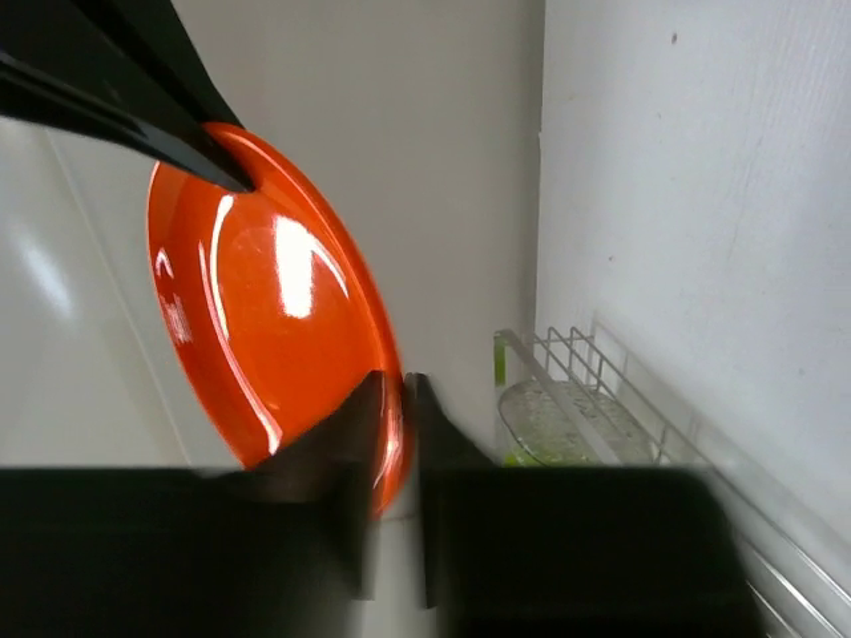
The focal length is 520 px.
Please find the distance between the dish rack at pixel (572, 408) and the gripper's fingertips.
approx 371 millimetres
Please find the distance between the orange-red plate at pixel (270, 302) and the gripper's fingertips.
approx 81 millimetres
